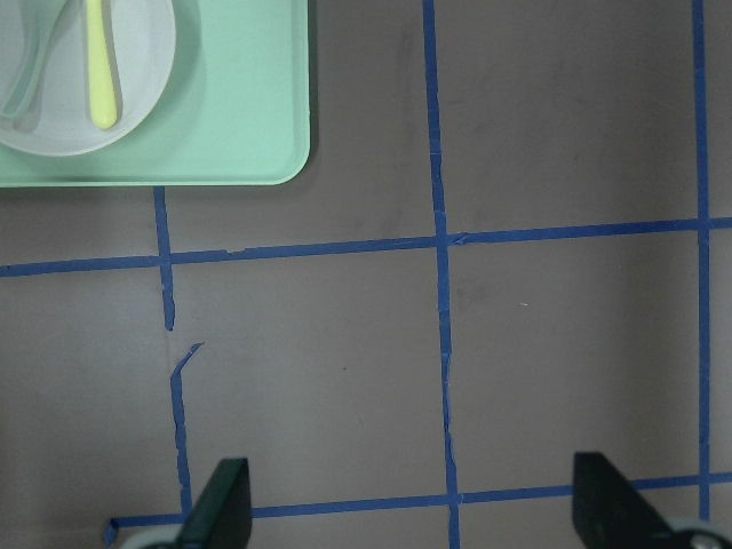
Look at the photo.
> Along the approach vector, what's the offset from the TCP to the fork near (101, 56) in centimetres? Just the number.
30.4
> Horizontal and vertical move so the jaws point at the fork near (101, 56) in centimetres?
23.8 to the left, 21.1 up
